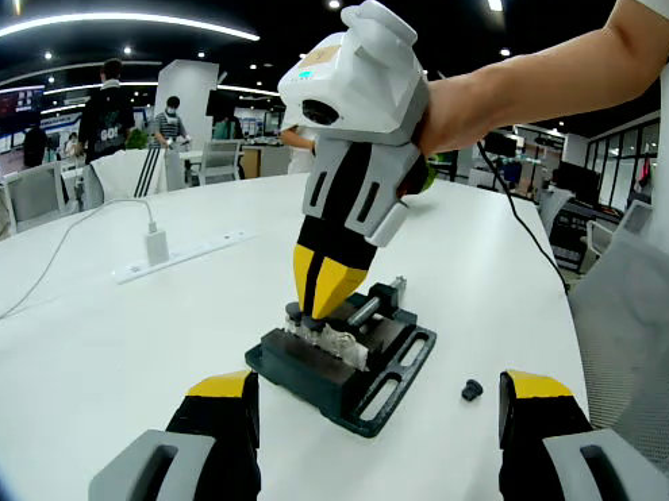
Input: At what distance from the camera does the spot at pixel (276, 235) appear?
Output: Approx. 0.600 m.
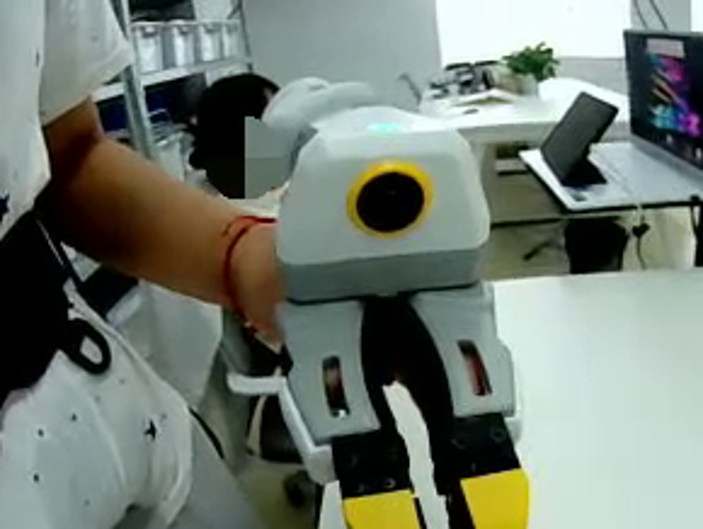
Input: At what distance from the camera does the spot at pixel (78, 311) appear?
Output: Approx. 0.262 m.
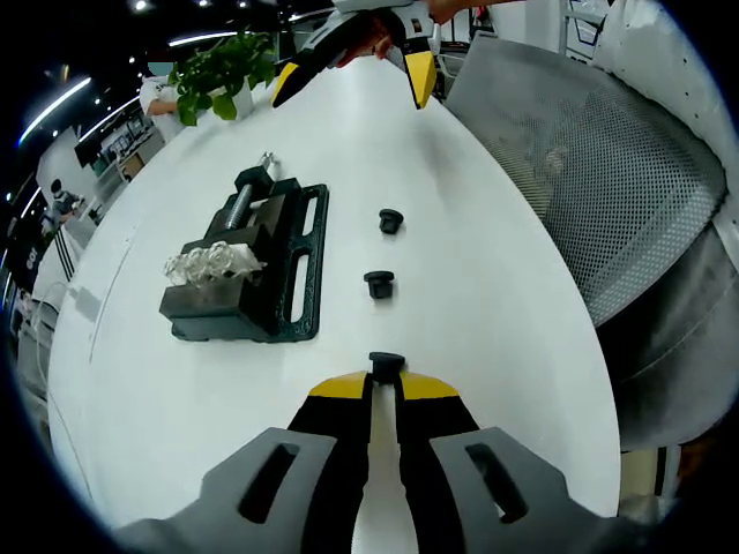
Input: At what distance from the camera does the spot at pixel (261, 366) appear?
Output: Approx. 0.133 m.
